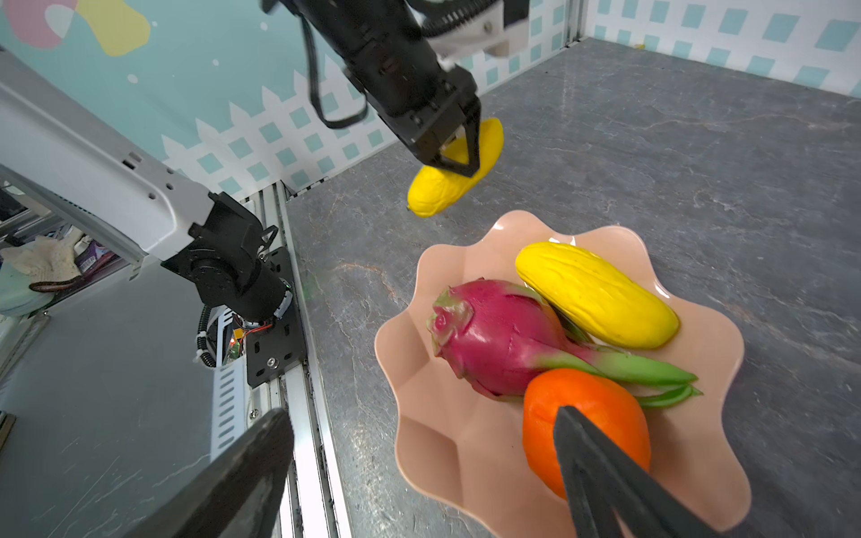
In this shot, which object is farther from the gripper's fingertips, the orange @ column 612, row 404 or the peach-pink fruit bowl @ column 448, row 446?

The peach-pink fruit bowl

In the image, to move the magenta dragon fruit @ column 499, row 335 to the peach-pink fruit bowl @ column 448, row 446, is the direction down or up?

Down

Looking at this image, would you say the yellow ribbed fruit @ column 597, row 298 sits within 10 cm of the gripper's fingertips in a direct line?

No

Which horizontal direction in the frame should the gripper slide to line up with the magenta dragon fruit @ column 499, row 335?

Right

